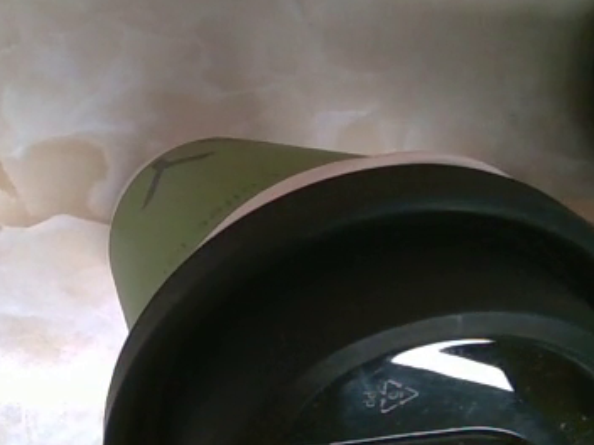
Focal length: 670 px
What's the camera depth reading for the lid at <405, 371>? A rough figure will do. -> 8 cm
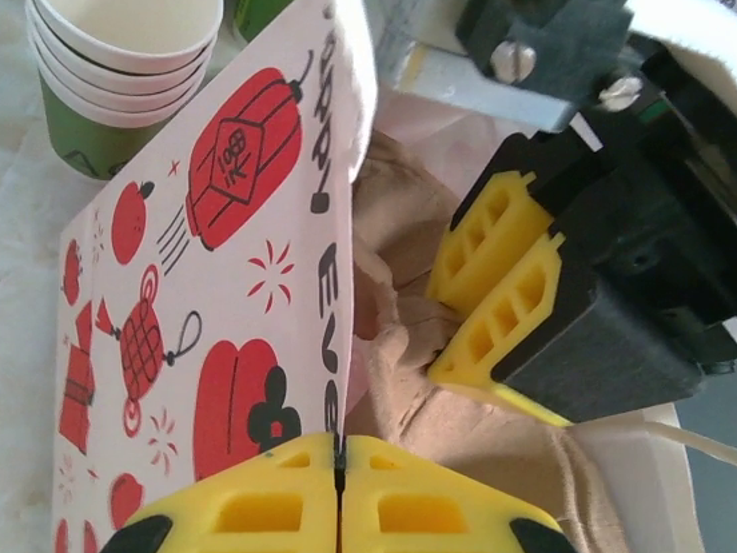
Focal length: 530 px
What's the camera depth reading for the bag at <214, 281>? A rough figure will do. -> 14 cm
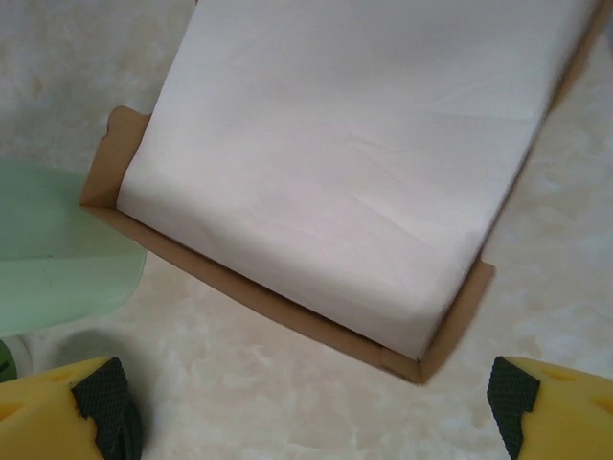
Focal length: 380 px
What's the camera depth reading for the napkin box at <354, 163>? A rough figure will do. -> 20 cm
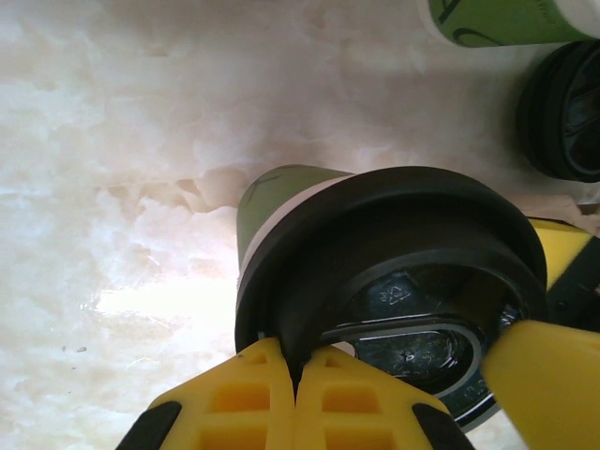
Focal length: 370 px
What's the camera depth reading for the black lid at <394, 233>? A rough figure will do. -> 8 cm
